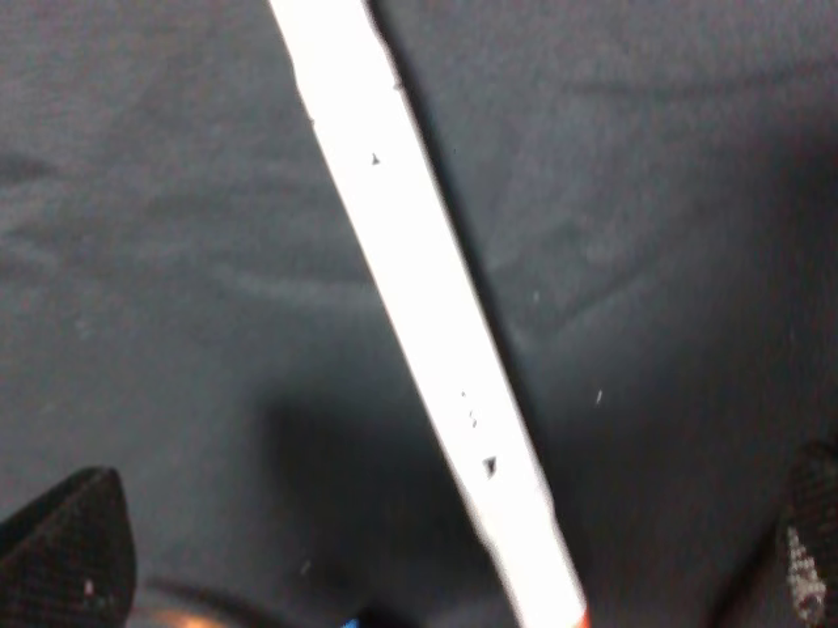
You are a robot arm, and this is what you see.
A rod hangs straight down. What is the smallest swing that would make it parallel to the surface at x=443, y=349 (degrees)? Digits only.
68

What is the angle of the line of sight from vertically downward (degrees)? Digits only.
15

